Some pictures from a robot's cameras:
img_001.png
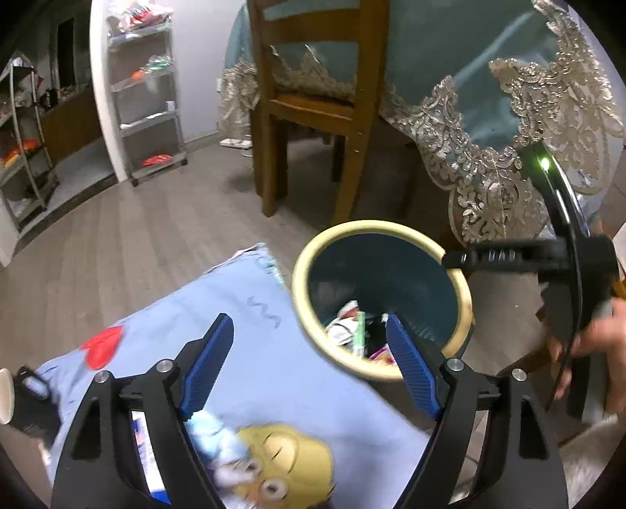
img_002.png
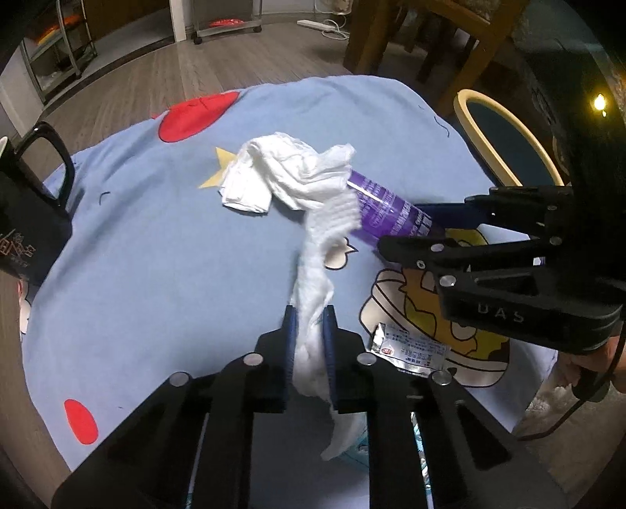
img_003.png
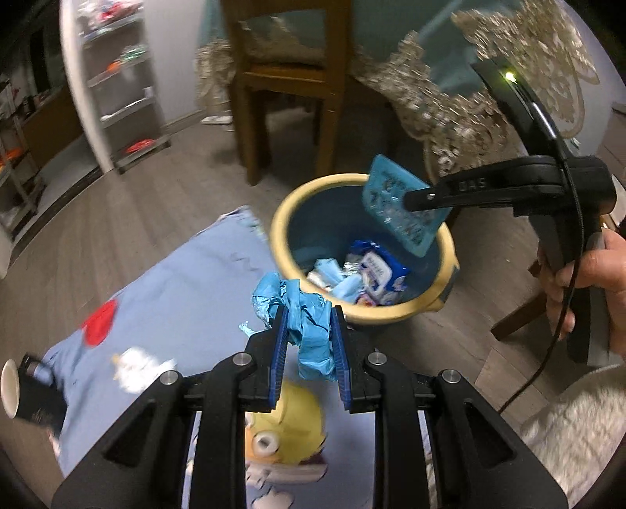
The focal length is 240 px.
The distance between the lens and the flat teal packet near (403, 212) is 22.4 centimeters.
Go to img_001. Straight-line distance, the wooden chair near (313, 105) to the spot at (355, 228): 31.5 centimeters.
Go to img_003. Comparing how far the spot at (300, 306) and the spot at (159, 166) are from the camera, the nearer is the spot at (300, 306).
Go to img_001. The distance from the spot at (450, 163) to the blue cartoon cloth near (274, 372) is 39.5 centimeters.
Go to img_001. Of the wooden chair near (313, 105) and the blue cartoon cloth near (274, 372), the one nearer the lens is the blue cartoon cloth.
